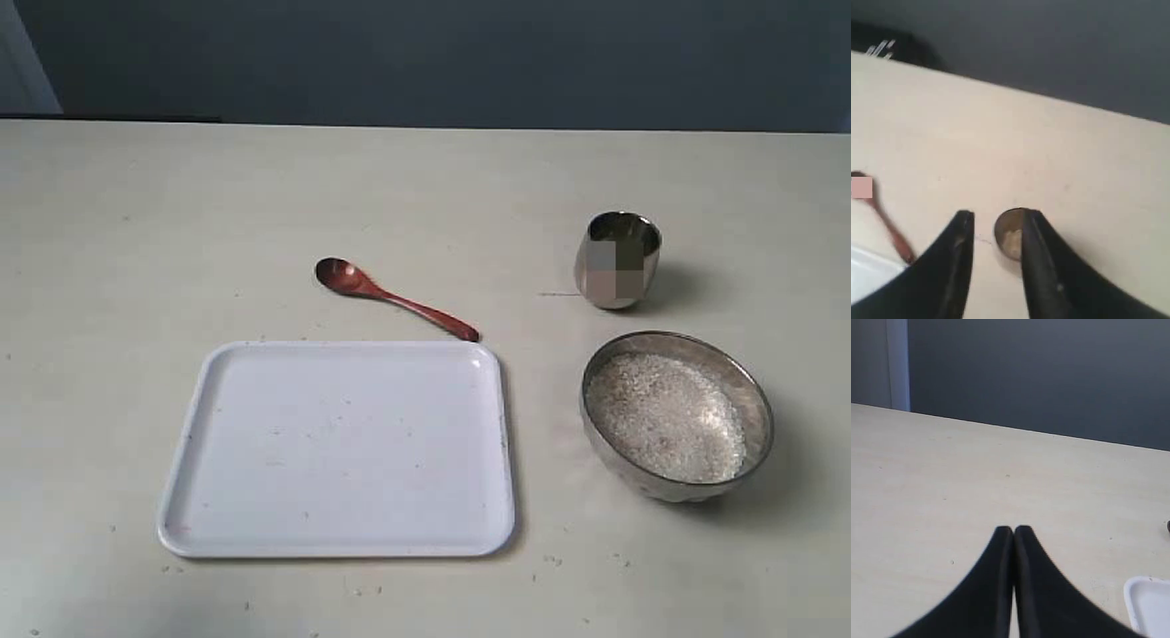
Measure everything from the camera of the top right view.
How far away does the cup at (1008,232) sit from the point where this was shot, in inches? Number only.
16.8
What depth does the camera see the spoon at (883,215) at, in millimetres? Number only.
495
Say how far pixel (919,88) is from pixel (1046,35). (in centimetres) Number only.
35.7
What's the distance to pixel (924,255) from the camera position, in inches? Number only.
3.3
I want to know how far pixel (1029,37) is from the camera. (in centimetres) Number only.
83.5
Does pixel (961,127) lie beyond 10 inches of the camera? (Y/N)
Y.
